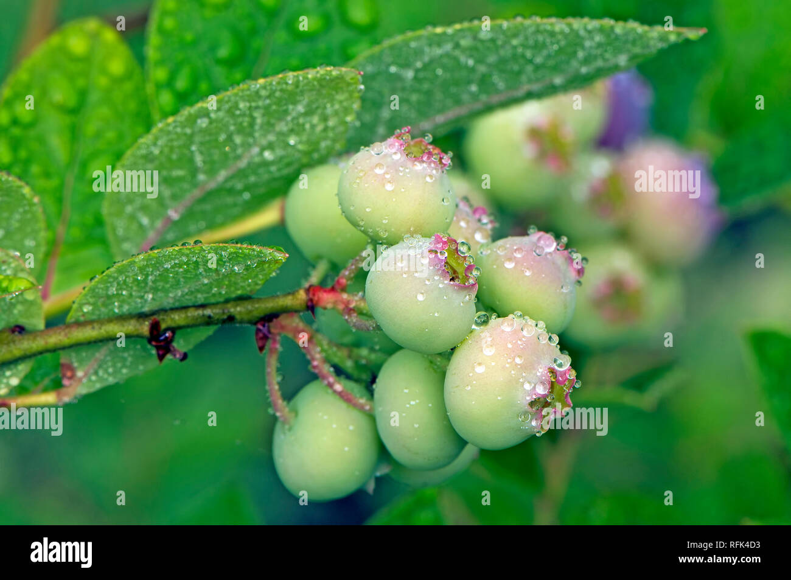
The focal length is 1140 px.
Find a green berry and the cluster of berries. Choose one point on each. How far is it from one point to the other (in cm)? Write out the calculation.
Green berry: pixel (506, 382), depth: about 9.6 cm
Cluster of berries: pixel (485, 282), depth: about 10.2 cm
Difference across the image: about 0.9 cm
Depth difference = 10.2 - 9.6 = 0.6 cm
Distance = sqrt(difference across the image^2 + depth difference^2) = sqrt(0.9^2 + 0.6^2) = 1.1 cm
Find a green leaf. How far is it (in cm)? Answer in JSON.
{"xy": [491, 69], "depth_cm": 11.2}
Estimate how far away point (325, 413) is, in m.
0.106
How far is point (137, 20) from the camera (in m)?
0.160
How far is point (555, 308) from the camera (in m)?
0.102
